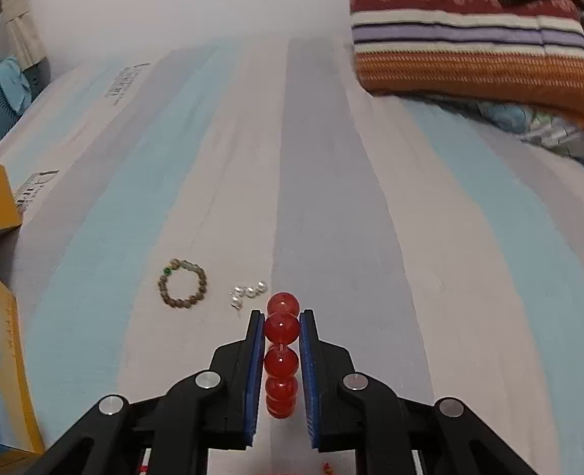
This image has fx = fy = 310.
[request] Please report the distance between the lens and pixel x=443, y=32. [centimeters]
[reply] 54.8
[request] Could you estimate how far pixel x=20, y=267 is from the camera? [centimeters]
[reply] 33.5
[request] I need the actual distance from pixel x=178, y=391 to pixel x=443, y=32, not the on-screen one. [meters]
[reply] 0.800
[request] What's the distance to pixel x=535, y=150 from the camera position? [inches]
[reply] 21.6
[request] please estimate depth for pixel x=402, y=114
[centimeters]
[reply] 62.8
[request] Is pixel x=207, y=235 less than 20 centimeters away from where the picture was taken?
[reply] no
